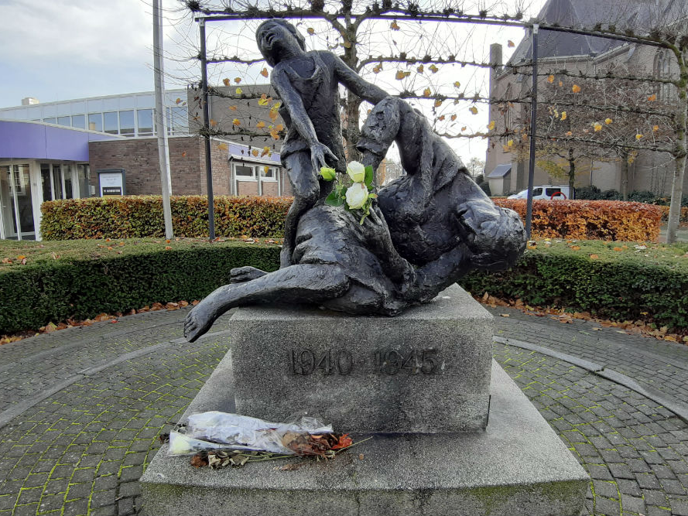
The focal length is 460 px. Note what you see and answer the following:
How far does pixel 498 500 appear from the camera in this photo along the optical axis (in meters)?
2.51

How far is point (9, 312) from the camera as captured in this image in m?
6.09

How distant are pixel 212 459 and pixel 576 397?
325 cm

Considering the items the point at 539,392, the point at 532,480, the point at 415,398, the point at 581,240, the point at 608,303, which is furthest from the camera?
the point at 581,240

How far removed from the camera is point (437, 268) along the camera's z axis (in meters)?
3.31

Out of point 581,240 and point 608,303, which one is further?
point 581,240

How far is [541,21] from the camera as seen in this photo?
8.93 metres

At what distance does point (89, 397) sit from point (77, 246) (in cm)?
498

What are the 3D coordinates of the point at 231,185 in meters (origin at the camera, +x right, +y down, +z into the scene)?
(-5.11, -3.32, 21.11)

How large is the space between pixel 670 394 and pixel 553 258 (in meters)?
3.18

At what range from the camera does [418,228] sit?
3.43 metres

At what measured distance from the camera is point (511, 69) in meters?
10.5

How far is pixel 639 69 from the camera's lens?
2164cm

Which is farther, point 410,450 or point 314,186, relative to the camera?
point 314,186

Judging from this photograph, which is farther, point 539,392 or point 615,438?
point 539,392

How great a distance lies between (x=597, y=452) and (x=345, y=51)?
25.0 ft

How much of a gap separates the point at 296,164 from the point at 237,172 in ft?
63.1

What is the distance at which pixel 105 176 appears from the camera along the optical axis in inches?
717

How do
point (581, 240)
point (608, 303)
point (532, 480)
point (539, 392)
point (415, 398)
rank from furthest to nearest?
point (581, 240) → point (608, 303) → point (539, 392) → point (415, 398) → point (532, 480)

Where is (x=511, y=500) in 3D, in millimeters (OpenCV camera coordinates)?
(901, 1306, 2515)

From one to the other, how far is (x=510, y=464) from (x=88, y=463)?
9.01 feet

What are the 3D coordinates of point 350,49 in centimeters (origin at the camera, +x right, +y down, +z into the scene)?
(11, -380, 845)

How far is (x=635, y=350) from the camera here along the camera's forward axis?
5.49m
